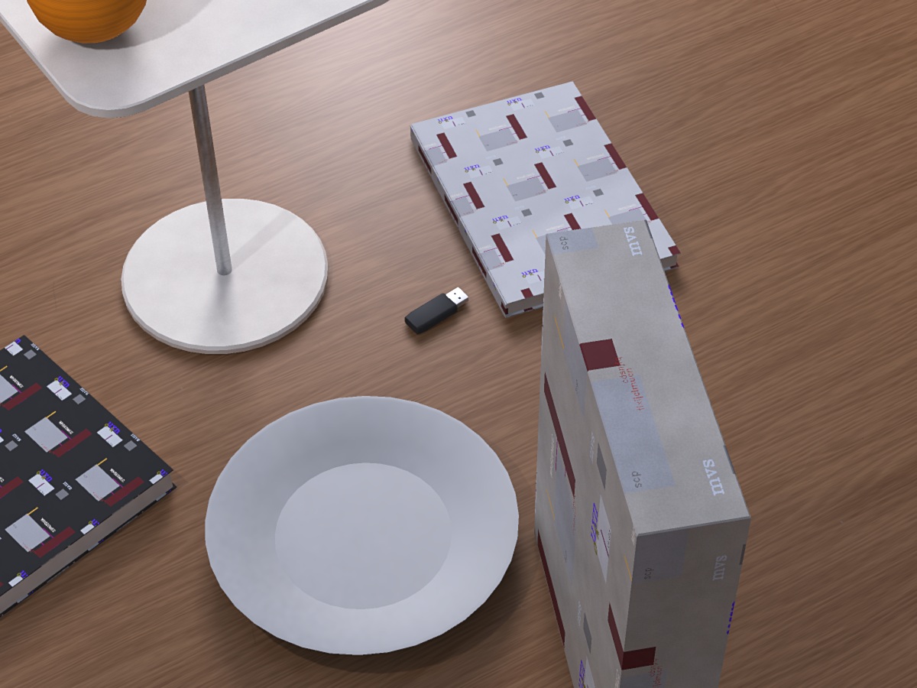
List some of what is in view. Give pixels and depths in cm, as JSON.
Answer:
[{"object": "plug", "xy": [435, 311], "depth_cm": 129.7}, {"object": "plate", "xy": [361, 525], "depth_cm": 118.4}]

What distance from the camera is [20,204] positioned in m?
1.38

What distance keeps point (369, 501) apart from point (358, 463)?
0.03 metres

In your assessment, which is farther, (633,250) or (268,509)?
(268,509)

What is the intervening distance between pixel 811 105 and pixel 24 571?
70.3 cm

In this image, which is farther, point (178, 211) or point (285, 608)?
point (178, 211)

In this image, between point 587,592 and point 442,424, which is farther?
point 442,424

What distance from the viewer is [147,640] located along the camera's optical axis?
113.5 cm

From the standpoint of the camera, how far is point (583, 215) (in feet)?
4.42

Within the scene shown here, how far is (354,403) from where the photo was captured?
4.029 ft

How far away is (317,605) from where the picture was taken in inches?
45.02

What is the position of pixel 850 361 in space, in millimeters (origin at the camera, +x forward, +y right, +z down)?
(1274, 271, 12)

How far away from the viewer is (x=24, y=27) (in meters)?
1.07

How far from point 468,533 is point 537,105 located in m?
0.40

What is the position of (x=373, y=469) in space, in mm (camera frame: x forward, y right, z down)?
(1213, -56, 83)

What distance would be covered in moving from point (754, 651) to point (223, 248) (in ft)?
1.52

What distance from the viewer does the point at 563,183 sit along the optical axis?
1368 millimetres

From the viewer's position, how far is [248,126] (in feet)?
4.70
